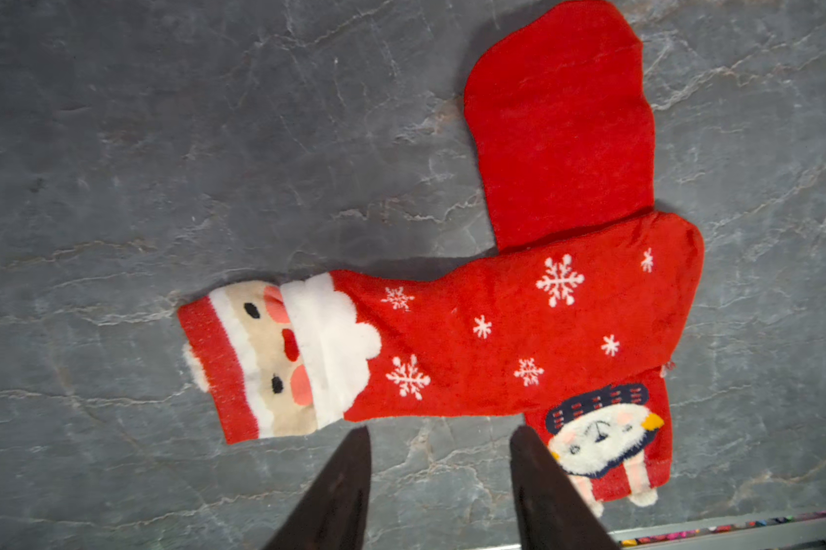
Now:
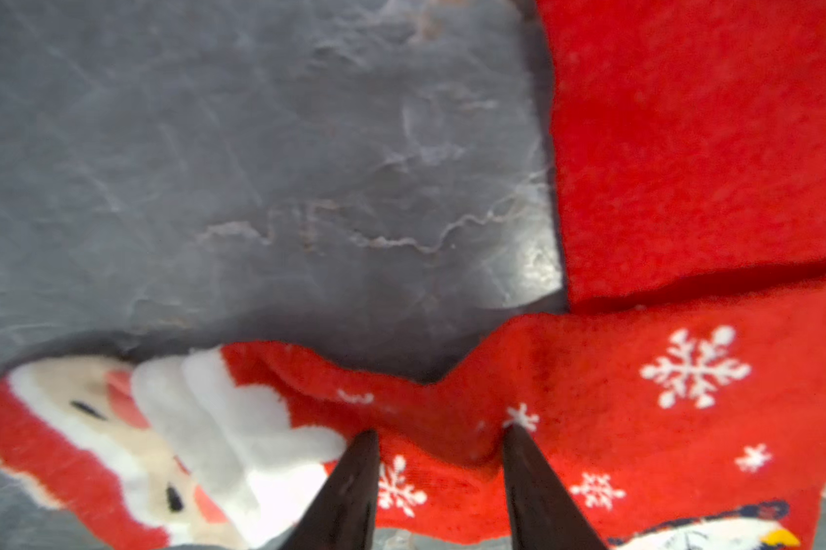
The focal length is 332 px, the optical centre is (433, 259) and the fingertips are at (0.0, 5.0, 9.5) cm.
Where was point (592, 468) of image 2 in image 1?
[523, 355]
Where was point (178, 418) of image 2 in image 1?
[300, 311]
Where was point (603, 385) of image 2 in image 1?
[519, 294]
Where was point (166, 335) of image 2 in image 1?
[304, 273]
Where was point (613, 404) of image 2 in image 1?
[526, 305]
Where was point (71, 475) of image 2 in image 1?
[220, 365]
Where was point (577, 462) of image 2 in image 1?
[515, 351]
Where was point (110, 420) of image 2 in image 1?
[261, 316]
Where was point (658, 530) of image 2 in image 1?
[575, 414]
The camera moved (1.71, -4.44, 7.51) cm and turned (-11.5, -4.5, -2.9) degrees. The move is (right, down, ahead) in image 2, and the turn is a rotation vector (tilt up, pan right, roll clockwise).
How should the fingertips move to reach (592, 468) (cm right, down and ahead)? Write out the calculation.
Same point in image 1: (523, 355)
Lens distortion: small
Corrected for the turn = (523, 355) rotated by (11.5, 4.5, 2.9) degrees = (544, 292)
Parallax in y = 292 - 468 = -176 px
Pixels from centre = 292 - 259 = 33 px
Depth = (focal length * move down - pixels from centre * move ahead) / parallax = (332 * (-4.44) - 33 * 7.51) / (-176) = (-1474.08 - 247.83) / (-176) = -1721.91 / (-176) = 9.8 cm
Right of the camera ≈ 4.7 cm
Down from the camera ≈ 5.8 cm
From the fingertips = (right, down, depth) - fingertips = (4.7, 5.8, 9.8) - (0.0, 5.0, 9.5) = (4.7, 0.8, 0.3) cm
Between the fingers? maybe
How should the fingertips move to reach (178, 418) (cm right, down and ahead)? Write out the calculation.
Same point in image 1: (300, 311)
Lens distortion: small
Corrected for the turn = (300, 311) rotated by (11.5, 4.5, 2.9) degrees = (330, 238)
Parallax in y = 238 - 418 = -180 px
Pixels from centre = 238 - 259 = -21 px
Depth = (focal length * move down - pixels from centre * move ahead) / parallax = (332 * (-4.44) - (-21) * 7.51) / (-180) = (-1474.08 - (-157.71)) / (-180) = -1316.37 / (-180) = 7.3 cm
Right of the camera ≈ -5.6 cm
Down from the camera ≈ 3.3 cm
From the fingertips = (right, down, depth) - fingertips = (-5.6, 3.3, 7.3) - (0.0, 5.0, 9.5) = (-5.6, -1.7, -2.2) cm
Between the fingers? no
